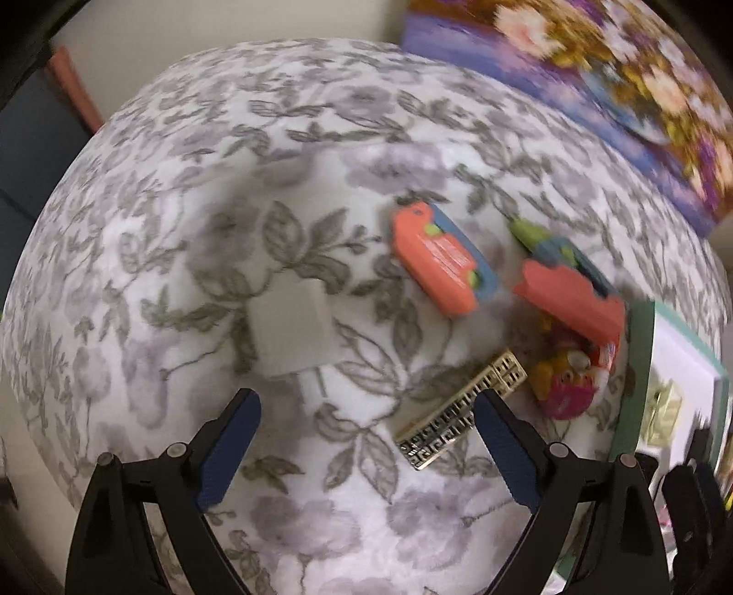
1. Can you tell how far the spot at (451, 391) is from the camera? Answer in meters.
0.148
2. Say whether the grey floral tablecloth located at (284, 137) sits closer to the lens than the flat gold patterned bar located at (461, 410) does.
No.
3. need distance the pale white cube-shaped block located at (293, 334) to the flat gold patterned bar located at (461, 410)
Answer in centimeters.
9.1
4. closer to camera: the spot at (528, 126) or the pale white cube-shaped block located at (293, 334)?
pale white cube-shaped block located at (293, 334)
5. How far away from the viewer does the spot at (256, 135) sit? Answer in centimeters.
20.2
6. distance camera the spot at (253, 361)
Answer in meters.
0.152
